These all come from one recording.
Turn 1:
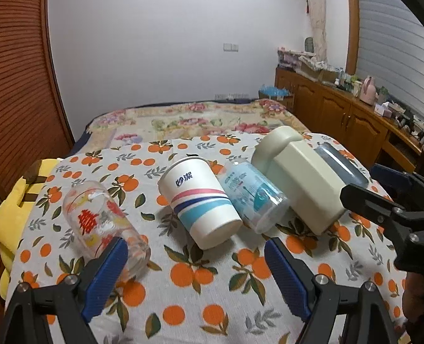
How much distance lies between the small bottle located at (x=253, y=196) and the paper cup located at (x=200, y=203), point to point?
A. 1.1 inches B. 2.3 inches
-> B
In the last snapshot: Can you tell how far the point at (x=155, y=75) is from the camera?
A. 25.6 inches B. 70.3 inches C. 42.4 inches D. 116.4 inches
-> B
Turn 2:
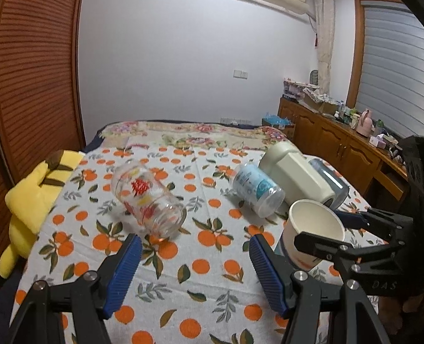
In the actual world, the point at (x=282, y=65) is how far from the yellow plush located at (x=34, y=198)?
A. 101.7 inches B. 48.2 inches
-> A
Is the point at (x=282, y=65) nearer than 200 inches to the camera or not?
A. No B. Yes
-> B
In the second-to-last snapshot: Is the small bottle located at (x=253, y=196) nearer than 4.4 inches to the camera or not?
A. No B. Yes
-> A
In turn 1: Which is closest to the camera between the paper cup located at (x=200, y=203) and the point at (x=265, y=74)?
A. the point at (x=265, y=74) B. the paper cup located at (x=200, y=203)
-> B
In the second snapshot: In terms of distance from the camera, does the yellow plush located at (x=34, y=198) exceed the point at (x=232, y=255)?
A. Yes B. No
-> A
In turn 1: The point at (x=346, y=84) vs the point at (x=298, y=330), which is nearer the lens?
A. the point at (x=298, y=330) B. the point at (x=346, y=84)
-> A
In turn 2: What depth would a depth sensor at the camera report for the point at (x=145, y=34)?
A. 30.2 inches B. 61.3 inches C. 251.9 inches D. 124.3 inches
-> B
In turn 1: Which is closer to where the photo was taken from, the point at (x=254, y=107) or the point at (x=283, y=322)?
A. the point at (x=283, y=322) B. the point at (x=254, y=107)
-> A
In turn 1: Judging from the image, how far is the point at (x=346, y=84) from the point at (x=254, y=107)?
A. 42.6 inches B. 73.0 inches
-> A
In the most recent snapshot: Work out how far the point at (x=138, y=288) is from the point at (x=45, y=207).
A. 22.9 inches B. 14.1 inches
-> B
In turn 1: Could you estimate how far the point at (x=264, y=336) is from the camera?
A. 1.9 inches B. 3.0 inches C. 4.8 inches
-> C
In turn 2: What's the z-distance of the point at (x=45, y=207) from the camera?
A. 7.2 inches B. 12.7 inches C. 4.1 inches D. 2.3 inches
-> B
